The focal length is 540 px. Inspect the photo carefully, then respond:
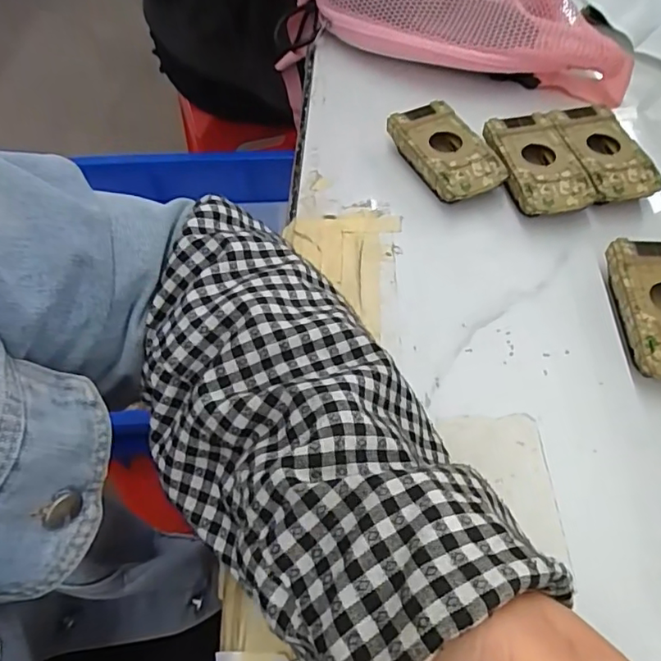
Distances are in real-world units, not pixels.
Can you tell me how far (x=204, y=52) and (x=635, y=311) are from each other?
715 millimetres

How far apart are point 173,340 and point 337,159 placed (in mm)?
231

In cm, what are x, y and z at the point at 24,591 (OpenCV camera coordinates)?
(-12.7, 10.9, 23.2)

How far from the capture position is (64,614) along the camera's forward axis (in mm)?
313

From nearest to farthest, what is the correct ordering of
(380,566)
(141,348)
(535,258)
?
1. (380,566)
2. (141,348)
3. (535,258)

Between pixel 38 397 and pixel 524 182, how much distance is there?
316 mm

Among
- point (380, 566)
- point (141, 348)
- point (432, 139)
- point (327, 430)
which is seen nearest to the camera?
point (380, 566)

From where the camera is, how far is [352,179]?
40.2 centimetres

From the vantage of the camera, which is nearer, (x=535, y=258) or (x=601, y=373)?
(x=601, y=373)

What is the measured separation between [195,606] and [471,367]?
10.63 inches

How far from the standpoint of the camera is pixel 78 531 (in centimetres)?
24.2

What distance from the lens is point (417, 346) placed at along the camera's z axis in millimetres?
319

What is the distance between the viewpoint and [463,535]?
16.1cm

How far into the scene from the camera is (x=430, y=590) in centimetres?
14.8

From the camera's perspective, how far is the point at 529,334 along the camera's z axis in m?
0.32

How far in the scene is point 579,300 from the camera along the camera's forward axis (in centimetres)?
33.3

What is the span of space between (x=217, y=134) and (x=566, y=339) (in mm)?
847

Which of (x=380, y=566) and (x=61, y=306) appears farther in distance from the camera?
(x=61, y=306)

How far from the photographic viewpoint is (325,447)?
0.19 m

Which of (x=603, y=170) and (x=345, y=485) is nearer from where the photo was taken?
(x=345, y=485)

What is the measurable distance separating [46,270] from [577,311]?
0.29m

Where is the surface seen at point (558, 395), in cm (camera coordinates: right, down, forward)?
(13.0, 3.6, 29.6)

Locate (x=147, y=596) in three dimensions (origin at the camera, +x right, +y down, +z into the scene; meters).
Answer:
(-0.118, 0.173, 0.355)
